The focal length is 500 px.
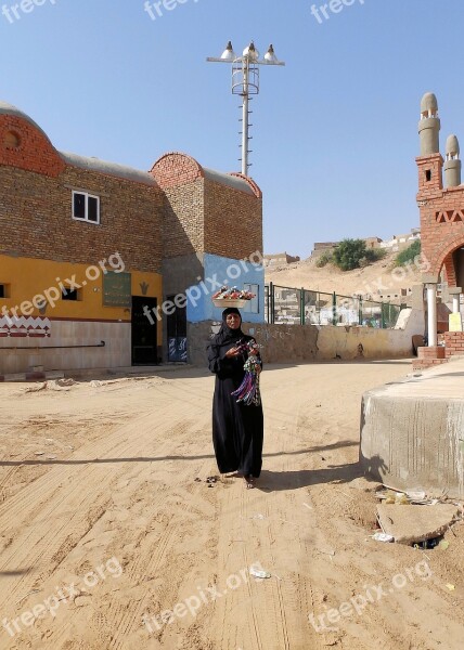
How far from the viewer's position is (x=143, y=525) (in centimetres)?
361

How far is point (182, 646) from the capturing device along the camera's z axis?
2.30 m

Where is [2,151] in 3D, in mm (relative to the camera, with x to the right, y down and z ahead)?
(-6322, -4798, 13648)

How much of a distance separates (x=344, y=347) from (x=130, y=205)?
414 inches

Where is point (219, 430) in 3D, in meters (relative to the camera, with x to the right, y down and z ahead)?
(-0.12, 1.00, 4.67)

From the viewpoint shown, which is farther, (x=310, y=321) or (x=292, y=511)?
(x=310, y=321)

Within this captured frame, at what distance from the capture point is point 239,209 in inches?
728

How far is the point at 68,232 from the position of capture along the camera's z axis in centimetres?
1514

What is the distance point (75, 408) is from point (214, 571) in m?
6.02

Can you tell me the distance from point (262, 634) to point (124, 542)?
130cm

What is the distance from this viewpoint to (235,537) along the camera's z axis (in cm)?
343

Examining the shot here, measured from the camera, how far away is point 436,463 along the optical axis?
404 cm

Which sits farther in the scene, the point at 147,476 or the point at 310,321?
the point at 310,321

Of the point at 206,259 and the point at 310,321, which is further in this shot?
the point at 310,321

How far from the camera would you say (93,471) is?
4.86m

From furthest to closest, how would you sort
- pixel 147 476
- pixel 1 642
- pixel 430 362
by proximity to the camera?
pixel 430 362
pixel 147 476
pixel 1 642

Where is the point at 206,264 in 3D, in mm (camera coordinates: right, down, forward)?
(-880, -2078, 17094)

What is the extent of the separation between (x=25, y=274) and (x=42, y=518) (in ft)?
37.6

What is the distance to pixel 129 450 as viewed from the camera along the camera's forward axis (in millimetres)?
5688

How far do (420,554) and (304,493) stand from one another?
1225mm

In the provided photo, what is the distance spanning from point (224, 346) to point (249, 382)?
0.43 metres

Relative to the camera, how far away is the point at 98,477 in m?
4.70

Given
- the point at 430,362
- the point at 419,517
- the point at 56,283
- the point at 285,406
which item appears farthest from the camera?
the point at 56,283
